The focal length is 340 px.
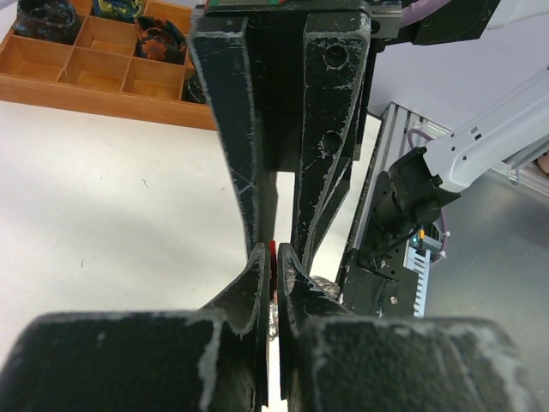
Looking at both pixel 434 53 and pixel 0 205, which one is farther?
pixel 434 53

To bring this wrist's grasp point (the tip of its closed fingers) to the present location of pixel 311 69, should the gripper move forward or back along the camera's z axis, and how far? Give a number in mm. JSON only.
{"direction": "back", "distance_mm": 35}

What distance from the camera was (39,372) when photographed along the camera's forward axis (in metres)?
0.030

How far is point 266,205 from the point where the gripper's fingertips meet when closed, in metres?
0.019

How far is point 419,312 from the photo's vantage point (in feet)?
1.593

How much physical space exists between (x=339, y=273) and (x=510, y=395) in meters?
0.473

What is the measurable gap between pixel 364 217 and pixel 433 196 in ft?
0.459

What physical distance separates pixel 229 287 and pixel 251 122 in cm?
6.6

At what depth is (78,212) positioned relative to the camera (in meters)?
0.436

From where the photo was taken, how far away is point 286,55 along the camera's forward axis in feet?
0.410

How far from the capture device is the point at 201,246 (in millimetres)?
455

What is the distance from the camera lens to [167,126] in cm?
54.3

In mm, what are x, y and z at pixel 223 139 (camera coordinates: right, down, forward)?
(-23, -27, 138)

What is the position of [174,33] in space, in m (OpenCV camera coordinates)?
(-0.176, -0.289, 0.557)

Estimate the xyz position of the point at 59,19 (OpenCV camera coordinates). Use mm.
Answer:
(-338, -285, 508)

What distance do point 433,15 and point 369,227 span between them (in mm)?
385

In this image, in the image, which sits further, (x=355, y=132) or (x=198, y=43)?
(x=355, y=132)

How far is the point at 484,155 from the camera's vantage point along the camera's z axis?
372mm

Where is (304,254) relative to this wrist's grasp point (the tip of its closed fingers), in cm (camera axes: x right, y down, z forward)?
(1.4, 0.3, 0.5)

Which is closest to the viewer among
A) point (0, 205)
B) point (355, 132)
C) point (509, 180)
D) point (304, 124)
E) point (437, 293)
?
point (304, 124)

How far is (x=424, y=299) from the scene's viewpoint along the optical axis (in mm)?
498

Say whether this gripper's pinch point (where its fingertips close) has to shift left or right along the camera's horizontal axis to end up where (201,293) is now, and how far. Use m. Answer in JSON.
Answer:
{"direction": "left", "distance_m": 0.097}

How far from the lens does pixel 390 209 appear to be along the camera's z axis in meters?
0.501

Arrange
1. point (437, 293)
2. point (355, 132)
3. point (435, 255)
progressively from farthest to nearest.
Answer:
point (435, 255), point (437, 293), point (355, 132)

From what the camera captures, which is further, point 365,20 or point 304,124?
point 304,124

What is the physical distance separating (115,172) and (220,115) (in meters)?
0.407

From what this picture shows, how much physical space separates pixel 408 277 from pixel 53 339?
53.2 centimetres
